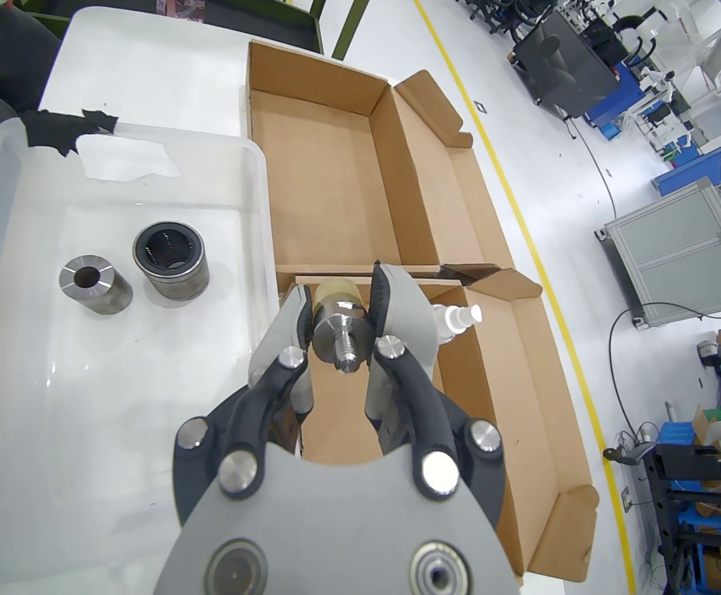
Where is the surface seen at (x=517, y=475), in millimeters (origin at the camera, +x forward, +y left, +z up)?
(293, -192, -217)

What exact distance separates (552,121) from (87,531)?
4.342 metres

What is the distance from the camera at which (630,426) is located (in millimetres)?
1652

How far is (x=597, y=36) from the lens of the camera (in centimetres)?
241.1

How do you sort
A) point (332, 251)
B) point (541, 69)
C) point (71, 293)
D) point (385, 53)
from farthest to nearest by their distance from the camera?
point (541, 69)
point (385, 53)
point (332, 251)
point (71, 293)

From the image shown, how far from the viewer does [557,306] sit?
168.4 centimetres

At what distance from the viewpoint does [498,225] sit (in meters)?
0.526

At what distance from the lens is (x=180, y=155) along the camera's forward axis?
0.783ft

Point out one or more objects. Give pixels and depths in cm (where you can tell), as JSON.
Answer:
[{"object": "white bottle", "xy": [453, 322], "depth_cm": 24.2}, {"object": "clear plastic bin", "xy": [140, 361]}, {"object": "yellowish cap", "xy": [337, 289]}, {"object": "black-lined bearing", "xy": [171, 266]}, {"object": "steel bushing", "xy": [95, 284], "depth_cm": 21.7}]

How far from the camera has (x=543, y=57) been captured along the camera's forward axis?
2699 mm

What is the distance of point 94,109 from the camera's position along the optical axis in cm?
29.7

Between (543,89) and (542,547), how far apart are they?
401.9cm

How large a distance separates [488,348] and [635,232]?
9.635 ft

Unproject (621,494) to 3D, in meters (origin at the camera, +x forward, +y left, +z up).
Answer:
(1.399, -1.614, -1.235)

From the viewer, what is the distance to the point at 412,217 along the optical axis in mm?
374

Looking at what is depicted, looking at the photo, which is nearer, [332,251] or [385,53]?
[332,251]

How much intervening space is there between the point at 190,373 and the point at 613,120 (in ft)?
20.688
